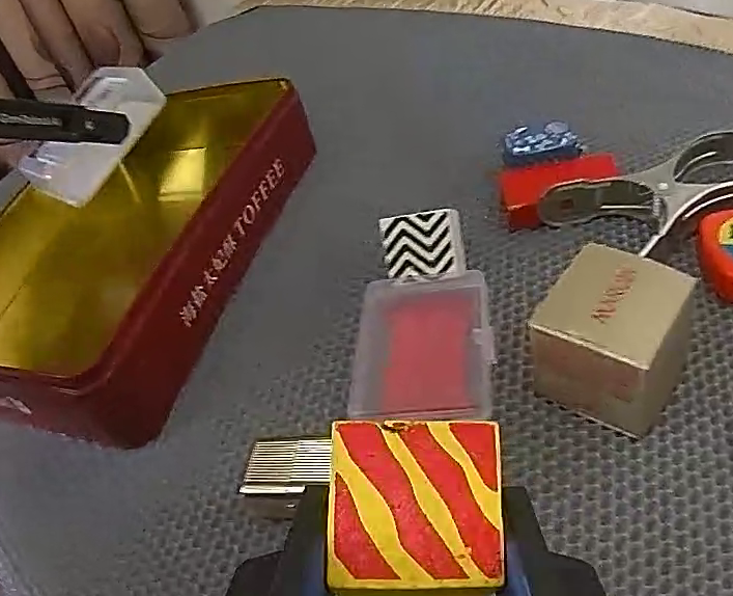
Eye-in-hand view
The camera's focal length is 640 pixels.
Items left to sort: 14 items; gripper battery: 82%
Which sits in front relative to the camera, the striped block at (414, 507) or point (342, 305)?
The striped block at (414, 507) is nearer.
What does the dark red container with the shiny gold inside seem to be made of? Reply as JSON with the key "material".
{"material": "metal"}
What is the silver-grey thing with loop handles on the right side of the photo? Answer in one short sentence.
It looks like a pair of scissors.
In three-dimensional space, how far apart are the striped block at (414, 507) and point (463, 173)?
Somewhere around 23.8 centimeters.
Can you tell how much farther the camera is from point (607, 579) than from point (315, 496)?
5.3 centimeters, approximately.
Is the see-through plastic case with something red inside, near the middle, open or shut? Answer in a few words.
It is shut.
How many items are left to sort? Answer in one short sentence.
There are 14 items left to sort.
